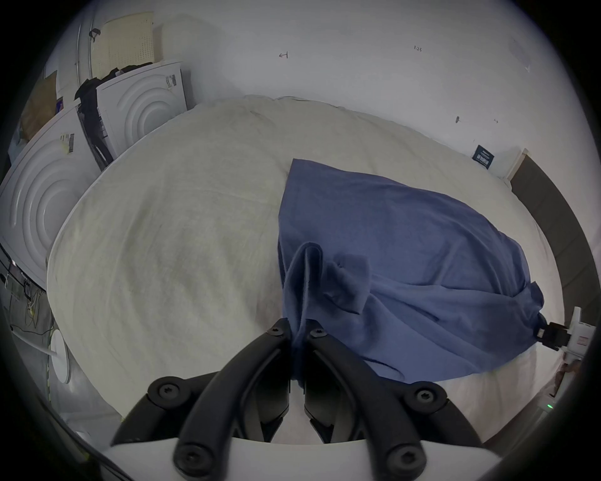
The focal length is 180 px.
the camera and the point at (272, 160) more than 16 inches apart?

no

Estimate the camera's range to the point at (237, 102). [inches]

It's about 24.6 inches away.

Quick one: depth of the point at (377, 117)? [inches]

Maybe 26.9 inches.

